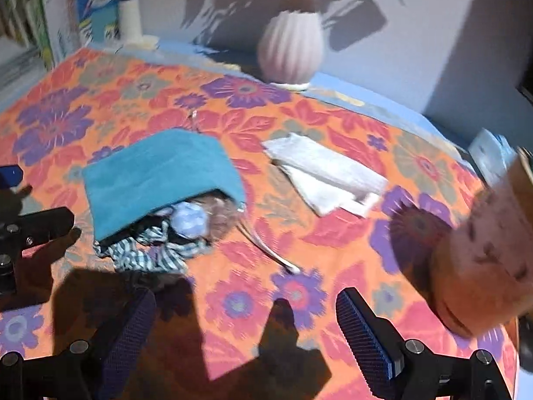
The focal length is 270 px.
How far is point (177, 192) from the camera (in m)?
0.14
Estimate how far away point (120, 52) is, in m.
0.38
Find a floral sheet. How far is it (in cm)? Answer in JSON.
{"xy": [246, 381], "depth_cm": 13.1}
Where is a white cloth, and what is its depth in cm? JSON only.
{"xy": [328, 180], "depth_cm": 21.8}
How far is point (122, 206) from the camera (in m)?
0.14
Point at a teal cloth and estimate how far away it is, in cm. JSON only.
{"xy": [171, 167], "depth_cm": 16.1}
